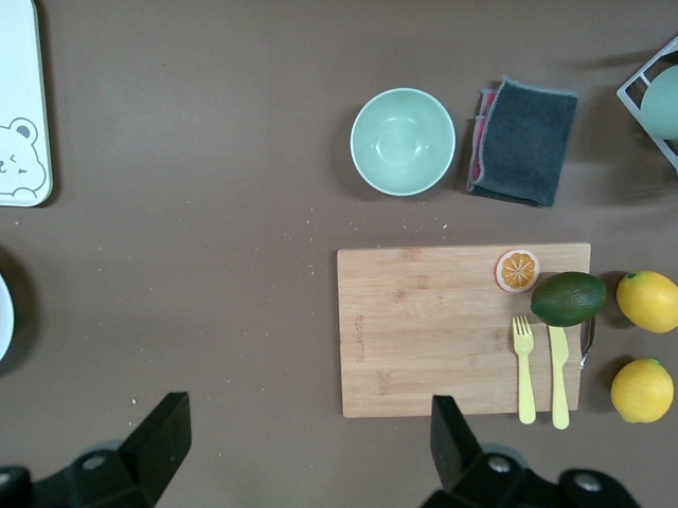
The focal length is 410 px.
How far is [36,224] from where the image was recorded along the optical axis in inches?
21.39

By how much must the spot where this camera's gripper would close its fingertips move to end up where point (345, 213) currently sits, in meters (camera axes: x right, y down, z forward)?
(0.016, -0.115, 0.371)

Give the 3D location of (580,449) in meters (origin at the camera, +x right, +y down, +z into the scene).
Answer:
(0.347, 0.282, 0.591)

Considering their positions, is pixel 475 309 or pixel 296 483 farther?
pixel 296 483

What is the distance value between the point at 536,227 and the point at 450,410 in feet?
1.529

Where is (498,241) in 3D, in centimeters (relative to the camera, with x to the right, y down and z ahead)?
(20.6, -1.8, 53.8)

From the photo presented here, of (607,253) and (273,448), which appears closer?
(607,253)

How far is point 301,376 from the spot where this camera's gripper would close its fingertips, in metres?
0.430

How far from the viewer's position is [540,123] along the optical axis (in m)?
0.495

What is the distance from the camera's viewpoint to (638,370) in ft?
1.741

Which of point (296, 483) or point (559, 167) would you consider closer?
point (559, 167)

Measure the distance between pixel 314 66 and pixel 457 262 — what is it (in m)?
0.306

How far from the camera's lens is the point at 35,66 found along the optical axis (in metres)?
0.502

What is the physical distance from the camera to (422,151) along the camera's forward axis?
0.500 m

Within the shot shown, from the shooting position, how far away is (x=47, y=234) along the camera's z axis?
54.6cm

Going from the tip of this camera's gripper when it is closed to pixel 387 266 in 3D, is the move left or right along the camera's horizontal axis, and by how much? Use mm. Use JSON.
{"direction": "right", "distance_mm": 70}

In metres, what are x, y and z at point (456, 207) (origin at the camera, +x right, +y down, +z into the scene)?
(0.148, -0.062, 0.532)

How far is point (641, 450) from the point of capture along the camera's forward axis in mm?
590

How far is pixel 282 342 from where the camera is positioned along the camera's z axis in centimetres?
56.8

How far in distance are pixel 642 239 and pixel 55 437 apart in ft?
2.858

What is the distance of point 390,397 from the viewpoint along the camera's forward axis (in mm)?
566

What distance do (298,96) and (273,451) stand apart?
0.496 metres

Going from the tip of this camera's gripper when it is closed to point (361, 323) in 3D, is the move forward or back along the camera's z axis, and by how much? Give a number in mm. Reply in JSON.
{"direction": "forward", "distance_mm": 382}

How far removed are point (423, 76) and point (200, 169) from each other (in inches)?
11.97

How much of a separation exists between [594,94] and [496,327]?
318mm
